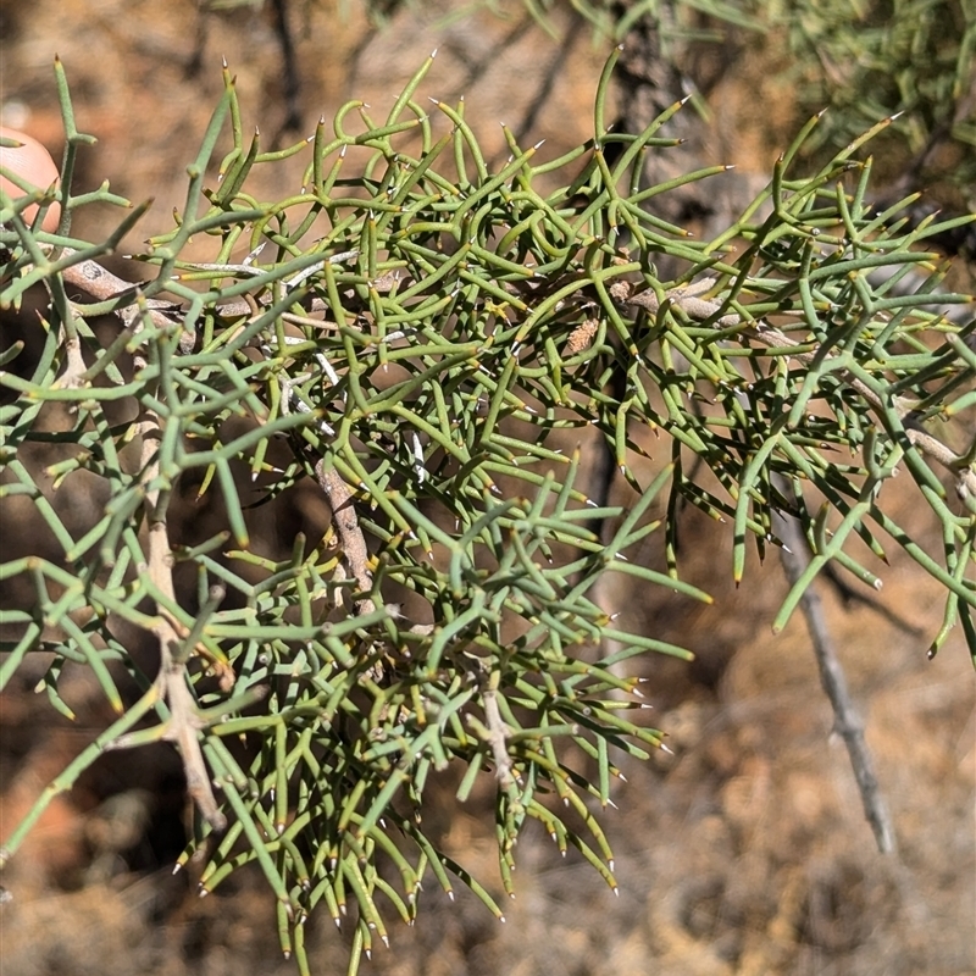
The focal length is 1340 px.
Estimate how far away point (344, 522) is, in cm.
26.1
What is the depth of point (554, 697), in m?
0.245
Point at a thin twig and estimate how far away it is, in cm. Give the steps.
Location: (172, 627)
Opposite edges: (139, 356), (216, 828)
Span in pixels = √((216 − 139)² + (828 − 356)²) = 478 px
Physical span ≈ 8.0 cm
Distance = focal length × physical span ÷ span in pixels = 1340 × 8.0 ÷ 478 = 22.4 cm
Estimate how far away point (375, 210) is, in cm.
26.0
